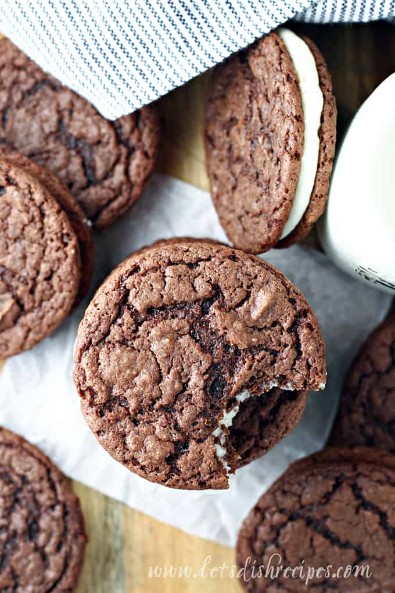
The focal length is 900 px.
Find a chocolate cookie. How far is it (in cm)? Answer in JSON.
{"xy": [193, 360], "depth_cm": 25.5}
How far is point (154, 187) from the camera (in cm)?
32.5
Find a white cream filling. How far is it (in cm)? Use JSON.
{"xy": [311, 122], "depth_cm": 26.1}
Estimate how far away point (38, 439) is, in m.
0.317
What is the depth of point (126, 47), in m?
0.273
